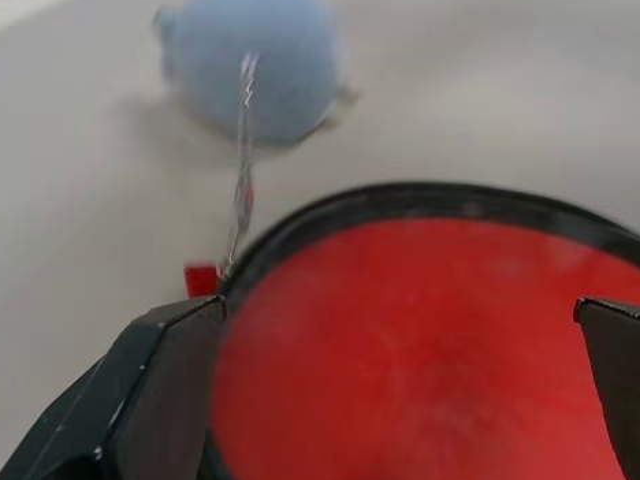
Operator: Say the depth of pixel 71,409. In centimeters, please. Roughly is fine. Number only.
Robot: 6
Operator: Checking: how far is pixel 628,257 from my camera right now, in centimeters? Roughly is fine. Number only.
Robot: 20
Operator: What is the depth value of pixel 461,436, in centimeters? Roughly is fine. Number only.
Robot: 15
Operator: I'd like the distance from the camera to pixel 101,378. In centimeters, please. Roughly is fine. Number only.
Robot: 7
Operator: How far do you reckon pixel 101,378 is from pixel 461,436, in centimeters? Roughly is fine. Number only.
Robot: 11
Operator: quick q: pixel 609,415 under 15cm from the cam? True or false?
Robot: true
